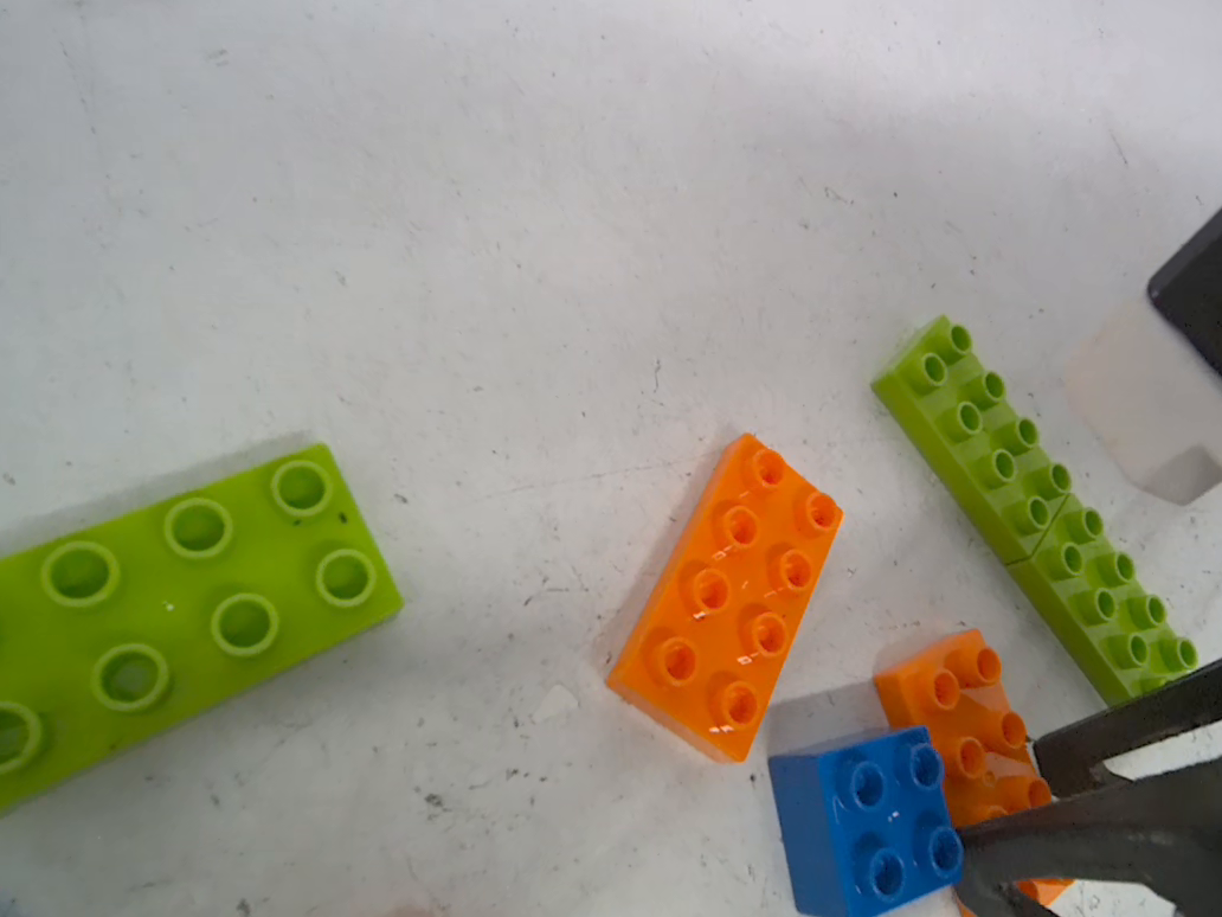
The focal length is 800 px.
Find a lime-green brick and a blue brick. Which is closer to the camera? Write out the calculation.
Lime-green brick: at (96, 637), depth ≈ 11.7 cm
Blue brick: at (870, 840), depth ≈ 16.3 cm
Depths: 11.7 < 16.3
Closer: lime-green brick
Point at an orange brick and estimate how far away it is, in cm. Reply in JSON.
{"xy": [696, 672], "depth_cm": 15.9}
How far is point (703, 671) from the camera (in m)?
0.16
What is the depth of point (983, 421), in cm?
22.8
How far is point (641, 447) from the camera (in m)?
0.18
